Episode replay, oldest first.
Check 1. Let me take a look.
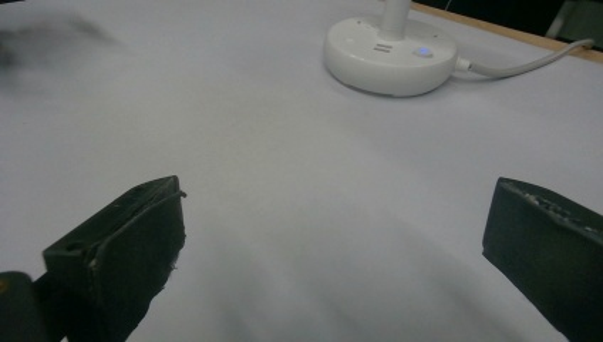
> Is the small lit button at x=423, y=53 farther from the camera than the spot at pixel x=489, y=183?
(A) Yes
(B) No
(A) Yes
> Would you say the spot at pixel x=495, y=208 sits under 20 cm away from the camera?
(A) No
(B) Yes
(B) Yes
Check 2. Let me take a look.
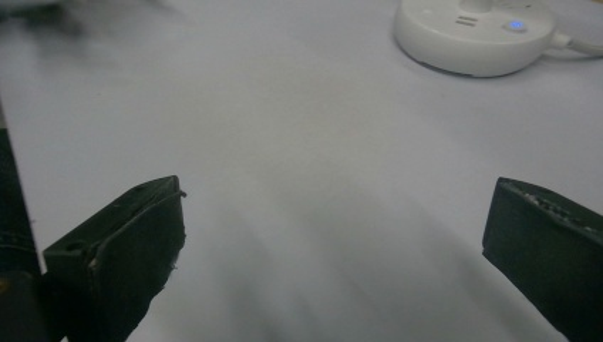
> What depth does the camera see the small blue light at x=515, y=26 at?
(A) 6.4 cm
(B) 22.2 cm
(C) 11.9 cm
(B) 22.2 cm
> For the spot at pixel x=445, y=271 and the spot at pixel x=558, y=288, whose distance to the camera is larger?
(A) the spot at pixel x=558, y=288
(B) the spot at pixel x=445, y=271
(B) the spot at pixel x=445, y=271
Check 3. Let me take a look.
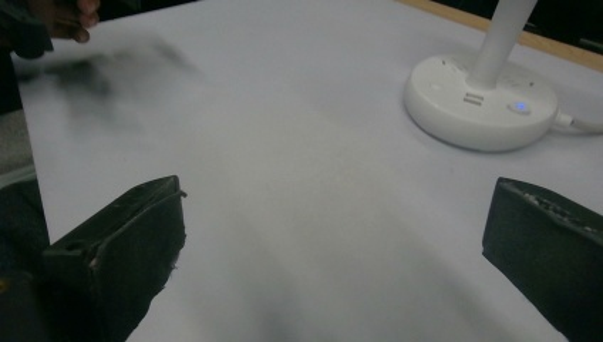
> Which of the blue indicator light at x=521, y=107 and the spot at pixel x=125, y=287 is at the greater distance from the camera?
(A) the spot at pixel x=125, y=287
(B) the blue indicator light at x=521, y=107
(B) the blue indicator light at x=521, y=107
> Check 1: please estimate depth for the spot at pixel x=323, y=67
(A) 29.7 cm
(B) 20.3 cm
(A) 29.7 cm
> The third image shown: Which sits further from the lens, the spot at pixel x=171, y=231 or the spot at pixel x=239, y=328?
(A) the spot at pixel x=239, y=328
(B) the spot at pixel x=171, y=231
(A) the spot at pixel x=239, y=328
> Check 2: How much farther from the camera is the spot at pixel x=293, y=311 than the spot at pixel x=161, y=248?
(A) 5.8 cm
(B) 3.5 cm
(A) 5.8 cm
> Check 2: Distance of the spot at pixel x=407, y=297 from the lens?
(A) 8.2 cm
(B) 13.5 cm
(B) 13.5 cm
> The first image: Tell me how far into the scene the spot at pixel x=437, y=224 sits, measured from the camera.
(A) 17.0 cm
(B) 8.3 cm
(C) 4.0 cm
(A) 17.0 cm
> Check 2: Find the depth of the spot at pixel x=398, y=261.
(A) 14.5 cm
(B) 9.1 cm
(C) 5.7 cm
(A) 14.5 cm
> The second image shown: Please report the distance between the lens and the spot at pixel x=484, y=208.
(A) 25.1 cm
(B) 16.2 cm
(B) 16.2 cm
